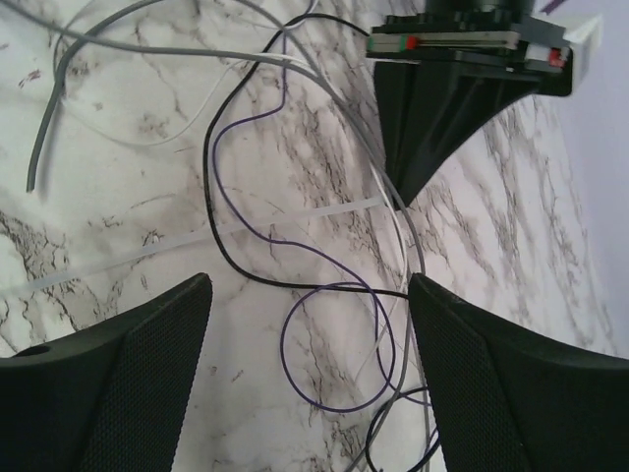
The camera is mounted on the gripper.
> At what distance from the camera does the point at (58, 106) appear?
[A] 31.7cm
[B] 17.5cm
B
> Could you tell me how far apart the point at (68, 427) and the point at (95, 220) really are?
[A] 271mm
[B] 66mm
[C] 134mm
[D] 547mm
C
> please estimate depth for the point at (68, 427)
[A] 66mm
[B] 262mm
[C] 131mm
A
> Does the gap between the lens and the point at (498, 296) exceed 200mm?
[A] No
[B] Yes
B
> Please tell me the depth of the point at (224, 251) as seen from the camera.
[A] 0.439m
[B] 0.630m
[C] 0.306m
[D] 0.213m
D
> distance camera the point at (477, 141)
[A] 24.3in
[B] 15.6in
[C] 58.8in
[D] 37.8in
B
